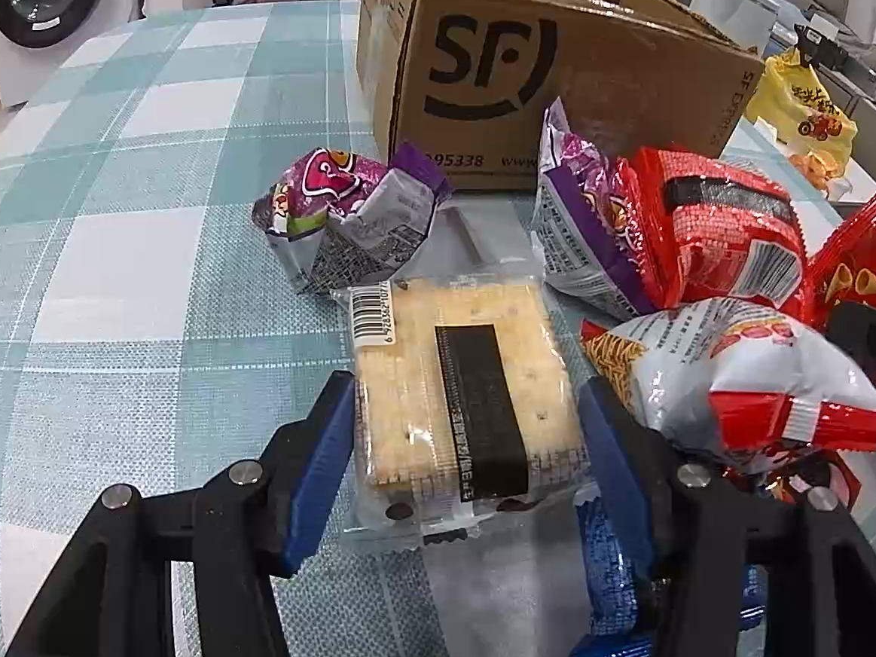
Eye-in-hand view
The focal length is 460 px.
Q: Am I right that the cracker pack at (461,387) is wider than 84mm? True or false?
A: false
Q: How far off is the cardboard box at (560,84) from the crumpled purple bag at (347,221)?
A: approx. 115mm
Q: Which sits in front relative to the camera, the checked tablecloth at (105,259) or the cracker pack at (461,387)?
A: the cracker pack
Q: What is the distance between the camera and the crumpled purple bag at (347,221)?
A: approx. 139mm
